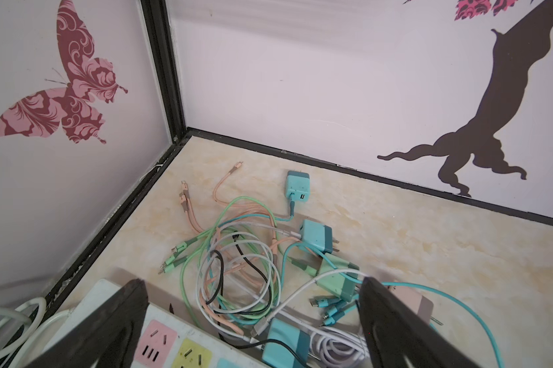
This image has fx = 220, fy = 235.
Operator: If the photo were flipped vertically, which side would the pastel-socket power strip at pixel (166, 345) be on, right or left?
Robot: Left.
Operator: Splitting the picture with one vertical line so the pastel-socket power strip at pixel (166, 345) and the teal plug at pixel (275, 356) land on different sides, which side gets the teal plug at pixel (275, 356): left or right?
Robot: Right.
